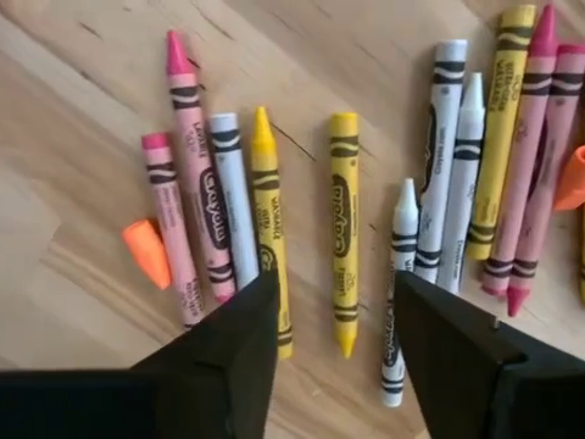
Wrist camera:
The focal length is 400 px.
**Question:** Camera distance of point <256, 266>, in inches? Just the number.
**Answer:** 5.6

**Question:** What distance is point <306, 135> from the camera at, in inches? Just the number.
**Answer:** 5.2

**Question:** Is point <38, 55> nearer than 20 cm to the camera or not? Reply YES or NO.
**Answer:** YES

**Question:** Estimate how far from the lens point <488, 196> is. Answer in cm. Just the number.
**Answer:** 12.7

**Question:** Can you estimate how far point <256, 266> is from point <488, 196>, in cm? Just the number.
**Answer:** 8.2

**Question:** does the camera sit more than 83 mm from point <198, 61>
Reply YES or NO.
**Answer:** YES

